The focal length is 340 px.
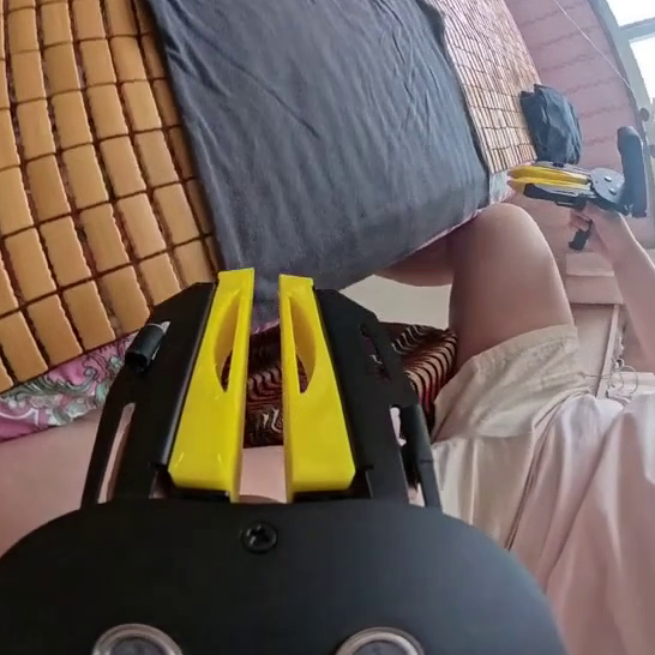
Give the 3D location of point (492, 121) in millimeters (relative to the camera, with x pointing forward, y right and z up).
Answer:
(551, 344, 386)

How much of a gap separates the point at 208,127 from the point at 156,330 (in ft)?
0.615

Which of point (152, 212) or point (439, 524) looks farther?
point (152, 212)

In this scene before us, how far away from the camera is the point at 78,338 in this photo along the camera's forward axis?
16.7 centimetres

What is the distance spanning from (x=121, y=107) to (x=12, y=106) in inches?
2.94

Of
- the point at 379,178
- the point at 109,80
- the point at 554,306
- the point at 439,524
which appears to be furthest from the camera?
the point at 554,306

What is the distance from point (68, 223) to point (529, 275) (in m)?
0.567

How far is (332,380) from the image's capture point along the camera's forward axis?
0.085 m

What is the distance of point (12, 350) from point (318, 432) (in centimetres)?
18.6

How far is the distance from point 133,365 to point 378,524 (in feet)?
0.222

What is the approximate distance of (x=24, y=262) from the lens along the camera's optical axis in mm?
139

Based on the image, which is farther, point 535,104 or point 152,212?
point 535,104

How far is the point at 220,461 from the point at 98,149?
20.4cm

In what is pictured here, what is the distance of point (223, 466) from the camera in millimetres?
65

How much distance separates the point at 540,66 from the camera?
124.3 cm

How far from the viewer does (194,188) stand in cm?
20.5

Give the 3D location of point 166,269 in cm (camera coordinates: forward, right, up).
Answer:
(19.9, -10.4, 3.6)

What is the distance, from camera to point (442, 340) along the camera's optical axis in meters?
0.489

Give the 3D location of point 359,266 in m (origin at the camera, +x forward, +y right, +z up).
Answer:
(0.323, 0.031, 0.058)

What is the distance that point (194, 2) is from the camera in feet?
0.567

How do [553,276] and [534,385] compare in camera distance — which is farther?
[553,276]

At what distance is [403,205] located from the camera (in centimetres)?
34.5

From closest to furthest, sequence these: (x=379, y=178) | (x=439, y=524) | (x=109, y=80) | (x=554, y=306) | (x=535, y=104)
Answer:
(x=439, y=524)
(x=109, y=80)
(x=379, y=178)
(x=554, y=306)
(x=535, y=104)
